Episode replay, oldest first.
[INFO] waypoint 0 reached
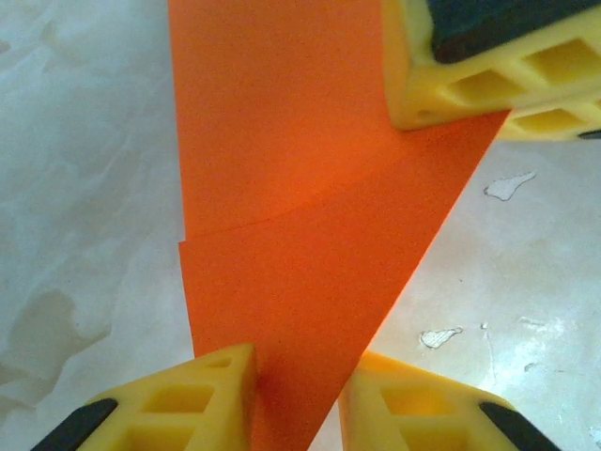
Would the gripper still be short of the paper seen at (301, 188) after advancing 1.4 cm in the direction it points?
yes

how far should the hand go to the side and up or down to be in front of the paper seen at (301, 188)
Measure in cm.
0.1 right, 3.4 up

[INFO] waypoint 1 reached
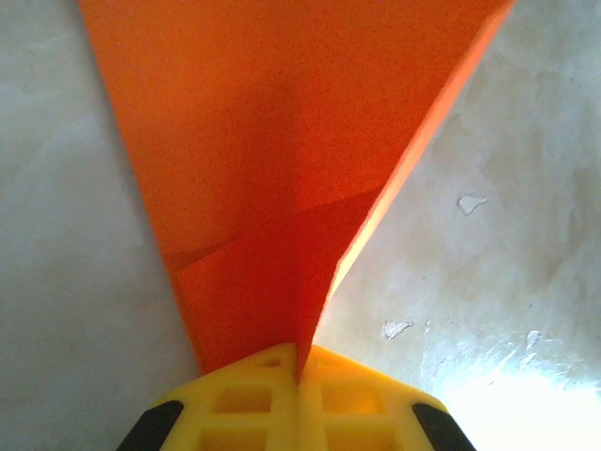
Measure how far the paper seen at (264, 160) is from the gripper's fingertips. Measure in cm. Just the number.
5.1

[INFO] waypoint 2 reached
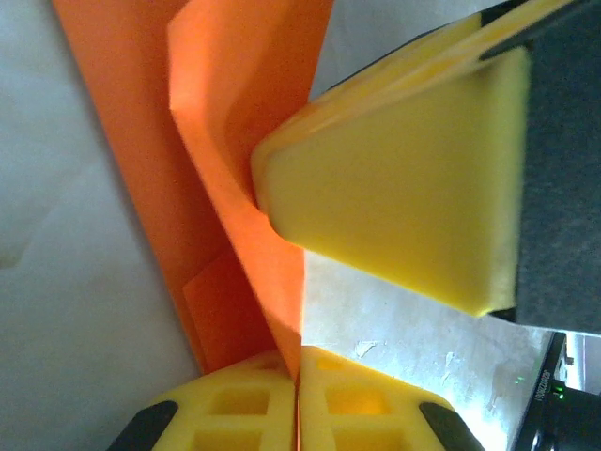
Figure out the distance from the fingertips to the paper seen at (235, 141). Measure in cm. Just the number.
5.7

